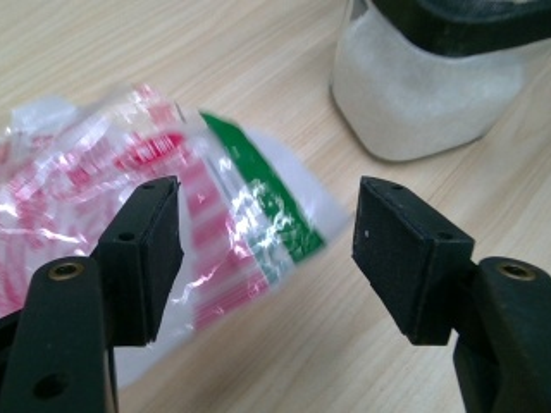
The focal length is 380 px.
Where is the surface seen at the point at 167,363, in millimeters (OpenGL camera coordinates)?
(-42, -61, -141)

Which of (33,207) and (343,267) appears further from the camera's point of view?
(343,267)

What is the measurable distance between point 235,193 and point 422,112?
92 millimetres

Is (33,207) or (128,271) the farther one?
(33,207)

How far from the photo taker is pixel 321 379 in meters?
0.142

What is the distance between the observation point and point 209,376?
140 mm

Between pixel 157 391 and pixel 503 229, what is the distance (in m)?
0.168

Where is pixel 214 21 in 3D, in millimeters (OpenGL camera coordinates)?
(-43, 129, -257)

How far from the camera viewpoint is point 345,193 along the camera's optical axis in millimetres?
188

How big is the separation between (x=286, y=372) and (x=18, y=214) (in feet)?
0.381

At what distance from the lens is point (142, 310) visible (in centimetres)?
7.4

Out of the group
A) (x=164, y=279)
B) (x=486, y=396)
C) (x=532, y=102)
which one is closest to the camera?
(x=486, y=396)

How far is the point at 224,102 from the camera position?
21.6cm

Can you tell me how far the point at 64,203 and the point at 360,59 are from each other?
0.475 feet

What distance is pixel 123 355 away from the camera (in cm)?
13.5

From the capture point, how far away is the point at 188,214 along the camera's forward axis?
138mm

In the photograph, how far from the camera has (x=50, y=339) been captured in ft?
0.169

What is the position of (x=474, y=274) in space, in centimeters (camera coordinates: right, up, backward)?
(3.8, -1.3, -7.5)

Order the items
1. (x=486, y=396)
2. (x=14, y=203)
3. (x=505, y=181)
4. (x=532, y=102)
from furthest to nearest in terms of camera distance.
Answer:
(x=532, y=102) > (x=505, y=181) > (x=14, y=203) > (x=486, y=396)

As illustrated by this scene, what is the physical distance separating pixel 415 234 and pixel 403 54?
0.367ft

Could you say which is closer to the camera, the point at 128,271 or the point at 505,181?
the point at 128,271

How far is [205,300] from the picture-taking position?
12.3cm

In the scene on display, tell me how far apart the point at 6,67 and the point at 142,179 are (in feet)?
0.534
